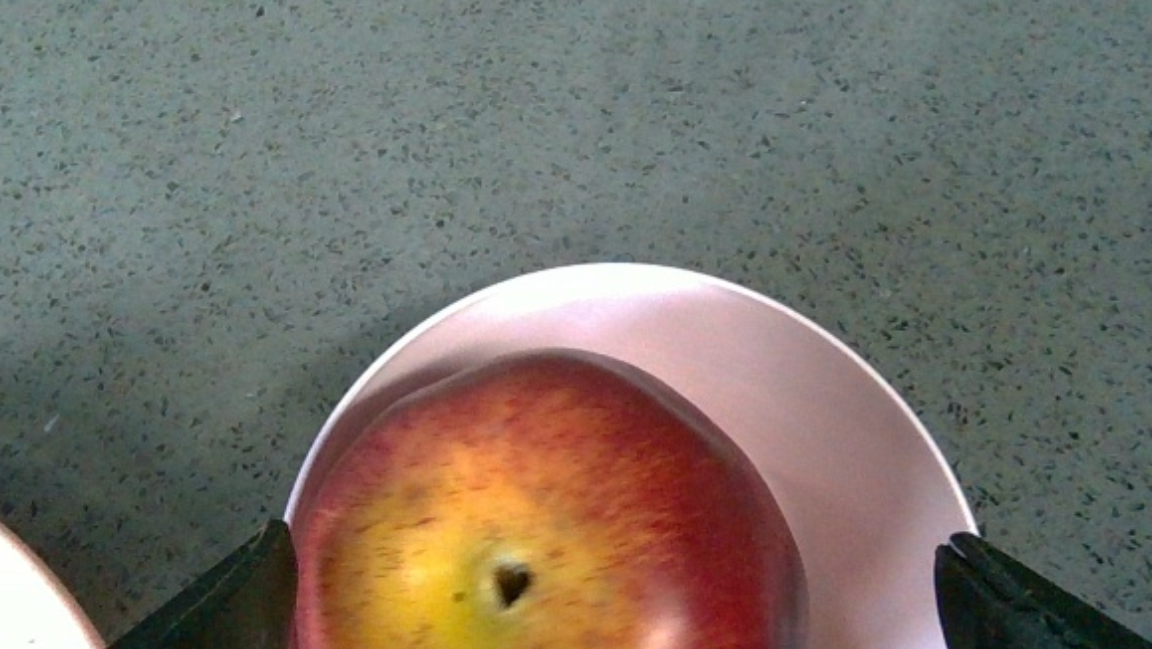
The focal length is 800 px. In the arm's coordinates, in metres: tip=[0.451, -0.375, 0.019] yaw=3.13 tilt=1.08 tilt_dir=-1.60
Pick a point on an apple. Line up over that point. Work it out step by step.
Apple: pixel (552, 592)
Spot straight below the gripper: (605, 557)
Error right in the image ≈ -0.007 m
Error up in the image ≈ -0.005 m
Image right, in the arm's axes = (cos(yaw), sin(yaw)) = (cos(3.13), sin(3.13)) = (-1.000, 0.012)
Image up, in the arm's axes = (-sin(yaw), cos(yaw)) = (-0.012, -1.000)
Move = error right · image right + error up · image up = -0.007 · (-1.000, 0.012) + (-0.005) · (-0.012, -1.000) = (0.007, 0.005) m
New position = tip + move = (0.451, -0.375) + (0.007, 0.005) = (0.458, -0.370) m
Distance to move = √(0.007² + 0.005²) = 0.009 m
Already lined up (within 0.02 m)? 0.009 < 0.02, so yes
